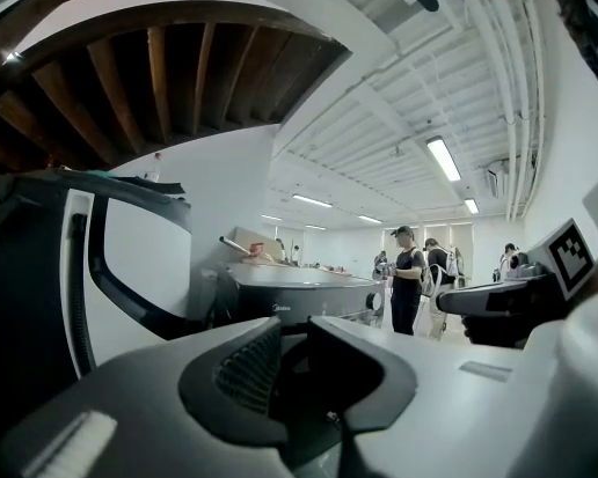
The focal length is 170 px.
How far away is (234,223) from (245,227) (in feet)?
0.416

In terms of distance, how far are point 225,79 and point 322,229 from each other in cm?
523.8

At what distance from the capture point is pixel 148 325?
1.212 ft

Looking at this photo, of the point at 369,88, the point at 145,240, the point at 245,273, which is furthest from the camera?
the point at 369,88

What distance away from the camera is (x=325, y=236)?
233.02 inches

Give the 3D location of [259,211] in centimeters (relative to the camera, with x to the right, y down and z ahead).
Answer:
(-47.0, -32.6, 201.2)

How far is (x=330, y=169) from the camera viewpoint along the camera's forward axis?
11.177 feet

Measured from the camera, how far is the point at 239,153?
1792 millimetres

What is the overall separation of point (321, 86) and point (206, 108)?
105.2 cm

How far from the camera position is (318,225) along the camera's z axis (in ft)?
18.216

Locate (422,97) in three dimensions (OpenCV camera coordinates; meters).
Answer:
(1.351, -1.542, 1.346)

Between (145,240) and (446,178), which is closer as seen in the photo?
(145,240)

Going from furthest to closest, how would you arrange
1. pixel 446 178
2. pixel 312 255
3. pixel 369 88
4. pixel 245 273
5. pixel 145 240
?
1. pixel 312 255
2. pixel 446 178
3. pixel 369 88
4. pixel 245 273
5. pixel 145 240

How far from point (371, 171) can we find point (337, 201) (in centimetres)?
172.5

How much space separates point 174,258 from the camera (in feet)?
1.500

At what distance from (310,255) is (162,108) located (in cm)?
535.2

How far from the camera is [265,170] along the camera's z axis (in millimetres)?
2034

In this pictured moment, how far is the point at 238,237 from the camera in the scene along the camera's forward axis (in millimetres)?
1759

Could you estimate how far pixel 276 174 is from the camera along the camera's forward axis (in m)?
3.732

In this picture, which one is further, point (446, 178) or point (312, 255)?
point (312, 255)

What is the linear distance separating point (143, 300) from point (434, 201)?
576.2 centimetres

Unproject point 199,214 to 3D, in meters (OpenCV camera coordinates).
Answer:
(-0.987, -0.239, 1.603)

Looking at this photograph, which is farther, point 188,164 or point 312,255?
point 312,255
